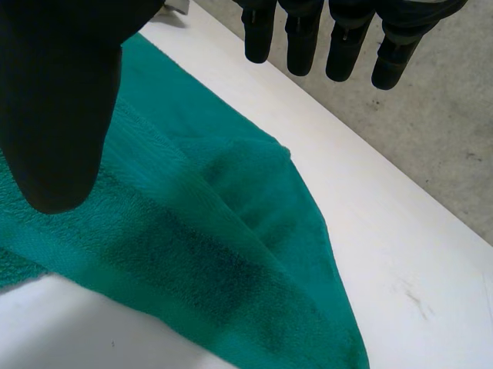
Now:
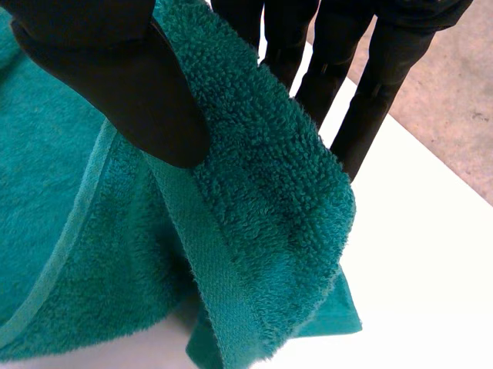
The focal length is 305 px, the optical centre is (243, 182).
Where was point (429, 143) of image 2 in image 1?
[424, 183]
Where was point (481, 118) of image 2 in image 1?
[474, 158]
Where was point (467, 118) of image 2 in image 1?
[461, 159]
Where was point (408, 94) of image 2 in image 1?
[400, 134]
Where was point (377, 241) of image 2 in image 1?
[398, 305]
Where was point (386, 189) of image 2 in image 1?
[395, 239]
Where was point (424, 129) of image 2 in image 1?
[418, 169]
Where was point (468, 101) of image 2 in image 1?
[460, 142]
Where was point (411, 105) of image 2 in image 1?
[404, 146]
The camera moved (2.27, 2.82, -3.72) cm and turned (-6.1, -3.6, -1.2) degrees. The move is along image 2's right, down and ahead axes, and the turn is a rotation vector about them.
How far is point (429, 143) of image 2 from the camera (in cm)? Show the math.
In image 1: (424, 183)
Lens distortion: small
Corrected for the turn = (424, 183) rotated by (6.1, 3.6, 1.2) degrees = (452, 154)
Disparity in x = 452 - 429 = 23 px
Pixels from centre = 452 - 243 = 209 px
Depth = (focal length * move right - pixels from centre * move ahead) / disparity = (305 * 2.27 - 209 * (-3.72)) / 23 = (692.35 - (-777.48)) / 23 = 1469.83 / 23 = 63.9 cm
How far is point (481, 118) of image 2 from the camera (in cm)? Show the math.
In image 1: (474, 158)
Lens distortion: small
Corrected for the turn = (474, 158) rotated by (6.1, 3.6, 1.2) degrees = (510, 128)
Disparity in x = 510 - 481 = 29 px
Pixels from centre = 510 - 243 = 267 px
Depth = (focal length * move right - pixels from centre * move ahead) / disparity = (305 * 2.27 - 267 * (-3.72)) / 29 = (692.35 - (-993.24)) / 29 = 1685.59 / 29 = 58.1 cm
